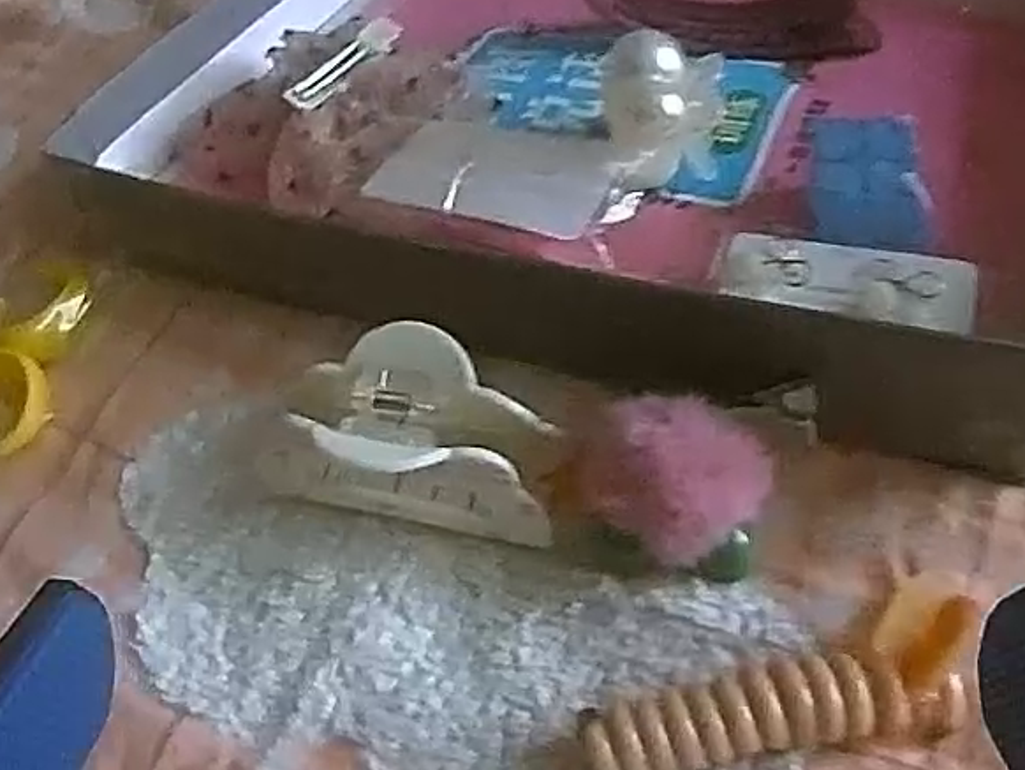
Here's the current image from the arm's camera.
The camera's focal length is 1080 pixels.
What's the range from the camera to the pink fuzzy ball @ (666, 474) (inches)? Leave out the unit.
8.7

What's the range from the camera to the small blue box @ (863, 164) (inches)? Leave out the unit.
11.0

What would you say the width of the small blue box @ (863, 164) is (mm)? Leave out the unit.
31

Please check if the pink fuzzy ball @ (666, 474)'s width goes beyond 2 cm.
yes

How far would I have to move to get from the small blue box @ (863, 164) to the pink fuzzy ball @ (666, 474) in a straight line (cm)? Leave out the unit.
11.1

